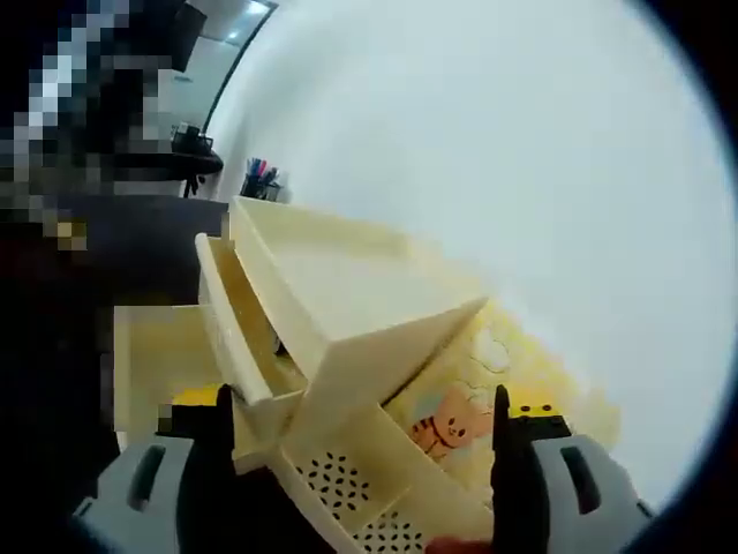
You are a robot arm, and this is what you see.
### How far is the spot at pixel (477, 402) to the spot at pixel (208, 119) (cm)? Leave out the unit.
252.4

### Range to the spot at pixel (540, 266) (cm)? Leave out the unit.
21.1

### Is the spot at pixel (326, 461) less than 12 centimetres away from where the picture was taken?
nope

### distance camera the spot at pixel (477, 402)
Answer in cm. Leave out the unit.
14.7

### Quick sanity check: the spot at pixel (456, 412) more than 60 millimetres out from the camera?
yep

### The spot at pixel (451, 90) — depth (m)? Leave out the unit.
0.264

